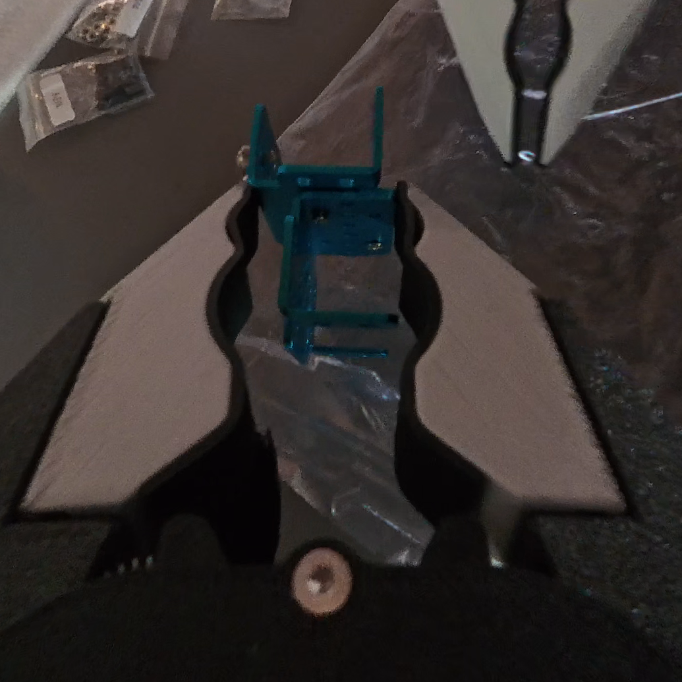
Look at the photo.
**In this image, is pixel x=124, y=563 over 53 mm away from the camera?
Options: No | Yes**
Yes

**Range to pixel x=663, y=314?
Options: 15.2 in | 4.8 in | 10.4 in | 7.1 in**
7.1 in

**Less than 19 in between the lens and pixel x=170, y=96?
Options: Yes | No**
Yes

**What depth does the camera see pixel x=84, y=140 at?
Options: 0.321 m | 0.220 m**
0.220 m

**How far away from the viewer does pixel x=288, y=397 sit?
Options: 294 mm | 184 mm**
184 mm

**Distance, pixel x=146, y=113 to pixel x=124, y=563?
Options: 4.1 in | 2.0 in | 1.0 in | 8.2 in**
8.2 in

